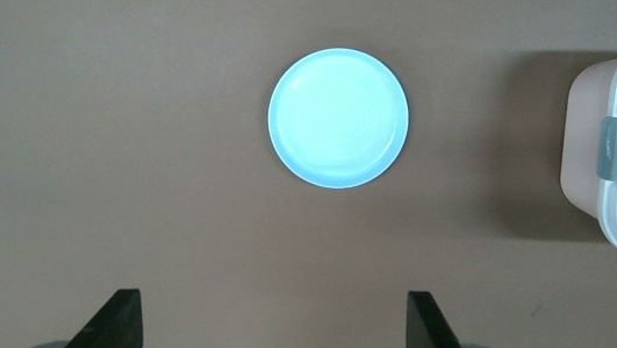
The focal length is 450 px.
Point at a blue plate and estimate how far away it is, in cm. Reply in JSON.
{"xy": [339, 116], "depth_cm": 60.7}
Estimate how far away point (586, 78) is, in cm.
55.0
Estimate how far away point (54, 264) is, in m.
0.658
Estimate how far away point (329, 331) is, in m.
0.652
